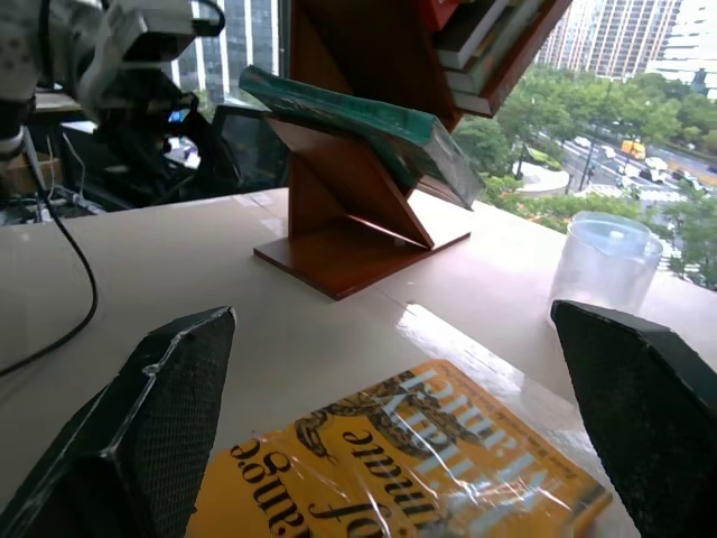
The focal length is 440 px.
Q1. Identify the one closer to the camera: the shelf at <346, 212> or the book at <359, 118>.
A1. the book

Q2. which one is more distant point <343, 67> or point <610, 445>
A2. point <343, 67>

Q3. Is it point <266, 117> or point <193, 335> that's farther from the camera?
A3. point <266, 117>

Q4. Estimate the distance between the camera and point <83, 95>. (in cm)
A4. 31.5cm

Q5. Please report the distance between the lens and point <508, 337>. (in cm)
A5. 41.1cm

Q6. How far off is point <692, 386> from whoever took this picture (cm)?
A6. 6.3cm

